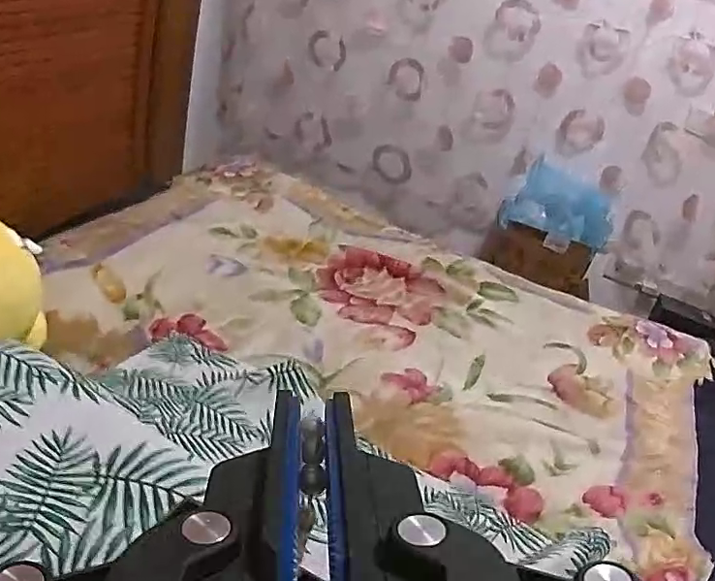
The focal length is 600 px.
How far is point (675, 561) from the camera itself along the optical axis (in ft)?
2.406

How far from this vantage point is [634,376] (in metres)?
1.150

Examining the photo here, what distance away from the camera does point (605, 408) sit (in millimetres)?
1042

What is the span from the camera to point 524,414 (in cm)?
99.0

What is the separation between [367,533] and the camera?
0.081 metres

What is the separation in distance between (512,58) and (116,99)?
1298 mm

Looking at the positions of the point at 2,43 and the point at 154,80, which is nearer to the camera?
the point at 2,43

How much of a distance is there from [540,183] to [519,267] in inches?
12.76

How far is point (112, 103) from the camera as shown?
1213mm

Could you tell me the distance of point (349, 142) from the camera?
2187 millimetres

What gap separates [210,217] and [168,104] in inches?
17.91

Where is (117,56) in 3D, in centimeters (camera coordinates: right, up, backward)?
(-52.3, 51.3, -116.7)

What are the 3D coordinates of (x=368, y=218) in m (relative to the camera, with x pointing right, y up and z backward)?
(0.029, 0.181, -1.505)

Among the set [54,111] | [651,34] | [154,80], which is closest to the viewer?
[54,111]

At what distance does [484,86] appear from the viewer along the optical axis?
1.932m

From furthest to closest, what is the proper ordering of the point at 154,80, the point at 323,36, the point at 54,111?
the point at 323,36
the point at 154,80
the point at 54,111

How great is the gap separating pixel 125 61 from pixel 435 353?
3.001 ft

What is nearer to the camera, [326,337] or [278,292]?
[326,337]

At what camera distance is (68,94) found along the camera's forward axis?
107.5cm

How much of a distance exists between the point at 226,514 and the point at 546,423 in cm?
98.5

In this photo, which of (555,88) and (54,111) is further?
(555,88)

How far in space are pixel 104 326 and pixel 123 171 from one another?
570 millimetres

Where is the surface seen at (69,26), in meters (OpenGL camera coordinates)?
(-0.563, 0.519, -0.997)
